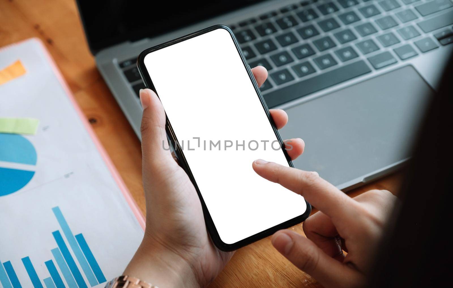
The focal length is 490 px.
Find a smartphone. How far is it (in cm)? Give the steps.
Location: (222, 136)
Edges: (181, 37), (262, 237)
Size in pixels = √((262 − 181)² + (237 − 37)²) = 216 px
Real size ≈ 15.1 cm
Depth = focal length × real size / size in pixels = 490 × 15.1 / 216 = 34.3 cm
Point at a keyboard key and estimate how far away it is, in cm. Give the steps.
Location: (316, 83)
Edges: (266, 101), (367, 65)
Size in pixels = √((367 − 266)² + (101 − 65)²) = 107 px
Real size ≈ 9.0 cm
Depth = focal length × real size / size in pixels = 490 × 9.0 / 107 = 41.2 cm
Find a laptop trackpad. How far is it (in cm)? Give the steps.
Location: (359, 126)
Edges: (294, 161), (431, 90)
Size in pixels = √((431 − 294)² + (161 − 90)²) = 154 px
Real size ≈ 12.1 cm
Depth = focal length × real size / size in pixels = 490 × 12.1 / 154 = 38.5 cm
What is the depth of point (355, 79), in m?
0.409
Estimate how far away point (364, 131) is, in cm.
37.6
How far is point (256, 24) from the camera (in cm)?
44.2
